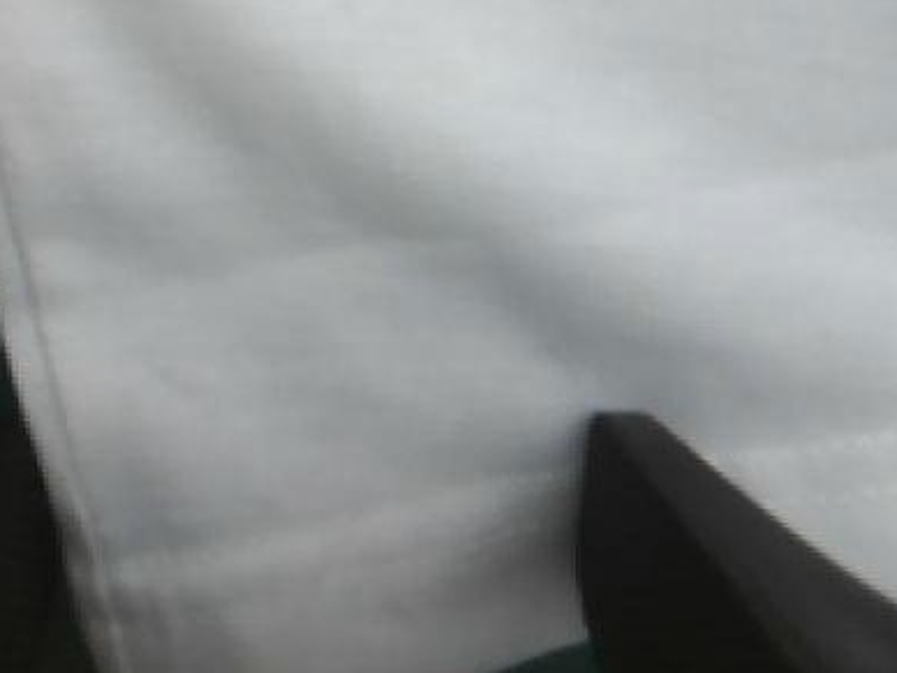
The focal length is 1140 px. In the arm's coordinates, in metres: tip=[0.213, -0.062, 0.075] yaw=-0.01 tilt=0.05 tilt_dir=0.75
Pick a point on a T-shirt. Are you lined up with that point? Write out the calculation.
T-shirt: at (514, 45)
Where the gripper would land: (331, 493)
Offset right in the image ≈ 0.019 m
Offset up in the image ≈ 0.047 m
Image right, in the arm's axes = (cos(yaw), sin(yaw)) = (cos(-0.01), sin(-0.01)) = (1.000, -0.010)
Image up, in the arm's axes = (-sin(yaw), cos(yaw)) = (0.010, 1.000)
Move = offset right * image right + offset up * image up = 0.019 * (1.000, -0.010) + 0.047 * (0.010, 1.000) = (0.019, 0.047) m
Target = tip + move = (0.213, -0.062) + (0.019, 0.047) = (0.232, -0.015) m
Distance to move = sqrt(0.019^2 + 0.047^2) = 0.051 m
Lined up (within 0.02 m)? 0.051 >= 0.02, so no
